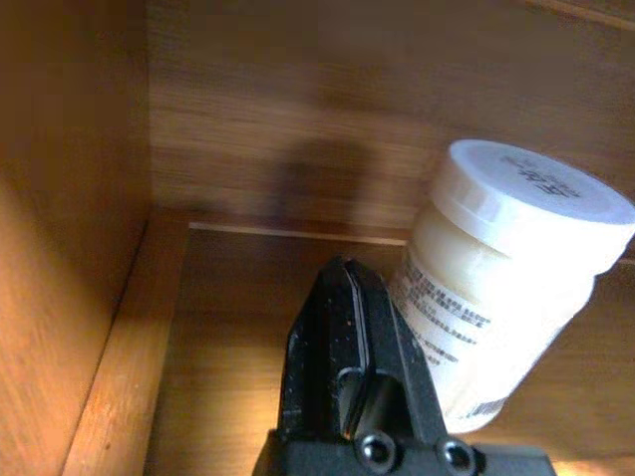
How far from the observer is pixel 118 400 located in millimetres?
121

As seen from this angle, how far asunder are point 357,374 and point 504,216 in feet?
0.18

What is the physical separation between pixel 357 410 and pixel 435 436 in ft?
0.05

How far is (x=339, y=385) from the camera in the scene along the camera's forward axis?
6.7cm

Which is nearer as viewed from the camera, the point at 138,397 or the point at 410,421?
the point at 410,421

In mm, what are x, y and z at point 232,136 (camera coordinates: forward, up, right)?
(208, 54, -45)

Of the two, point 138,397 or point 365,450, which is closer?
point 365,450

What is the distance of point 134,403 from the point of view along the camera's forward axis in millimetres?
125

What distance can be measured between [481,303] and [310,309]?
0.05 metres

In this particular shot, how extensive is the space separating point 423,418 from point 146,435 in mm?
101

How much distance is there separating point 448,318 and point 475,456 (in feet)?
0.18

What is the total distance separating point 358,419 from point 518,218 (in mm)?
61

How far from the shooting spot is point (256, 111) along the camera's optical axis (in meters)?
0.20

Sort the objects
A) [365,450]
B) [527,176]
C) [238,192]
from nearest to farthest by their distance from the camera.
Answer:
1. [365,450]
2. [527,176]
3. [238,192]

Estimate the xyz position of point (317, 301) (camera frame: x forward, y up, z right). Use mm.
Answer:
(85, -14, 0)

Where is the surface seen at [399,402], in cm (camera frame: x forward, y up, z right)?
(6.7, -2.8, 1.4)

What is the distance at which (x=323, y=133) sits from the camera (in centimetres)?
21.7

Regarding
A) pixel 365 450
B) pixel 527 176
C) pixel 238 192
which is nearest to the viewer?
pixel 365 450

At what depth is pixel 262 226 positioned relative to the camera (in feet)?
0.78

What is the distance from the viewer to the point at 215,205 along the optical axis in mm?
232

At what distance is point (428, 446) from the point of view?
0.06m

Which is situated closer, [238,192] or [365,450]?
[365,450]

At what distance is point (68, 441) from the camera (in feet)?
0.33
